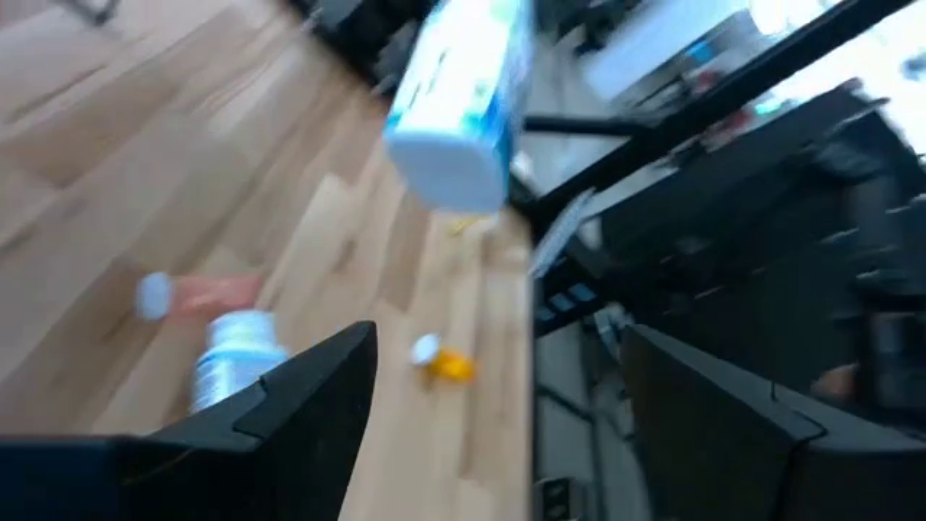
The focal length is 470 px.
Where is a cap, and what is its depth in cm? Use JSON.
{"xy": [155, 287], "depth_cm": 27.9}
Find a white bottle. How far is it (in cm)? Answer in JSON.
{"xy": [242, 355], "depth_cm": 27.9}
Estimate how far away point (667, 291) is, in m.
0.831
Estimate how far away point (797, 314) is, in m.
2.302
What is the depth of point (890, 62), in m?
2.939
